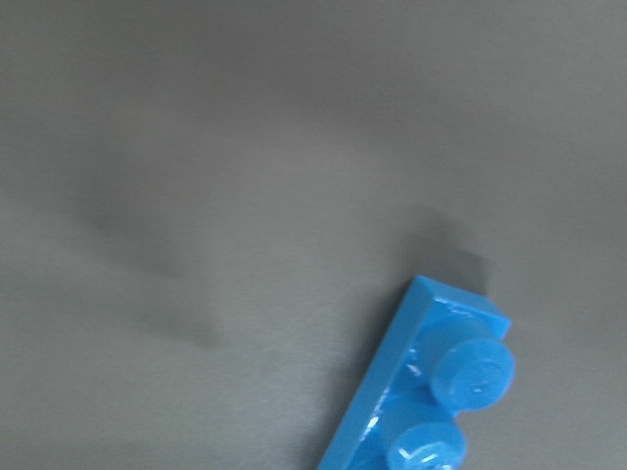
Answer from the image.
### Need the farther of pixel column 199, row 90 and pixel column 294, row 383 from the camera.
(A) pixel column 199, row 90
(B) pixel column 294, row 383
B

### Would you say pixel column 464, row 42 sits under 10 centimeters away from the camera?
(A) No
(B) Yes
A

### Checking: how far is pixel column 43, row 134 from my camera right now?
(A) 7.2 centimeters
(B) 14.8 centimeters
B

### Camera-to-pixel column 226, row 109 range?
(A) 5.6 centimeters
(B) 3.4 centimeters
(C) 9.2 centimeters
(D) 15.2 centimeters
D

